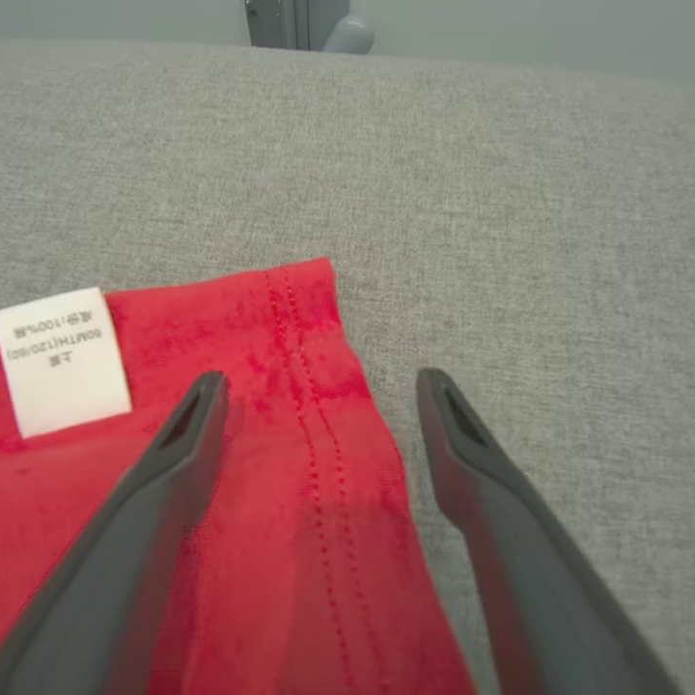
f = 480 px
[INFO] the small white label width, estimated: 30 millimetres
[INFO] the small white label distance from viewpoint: 129 millimetres
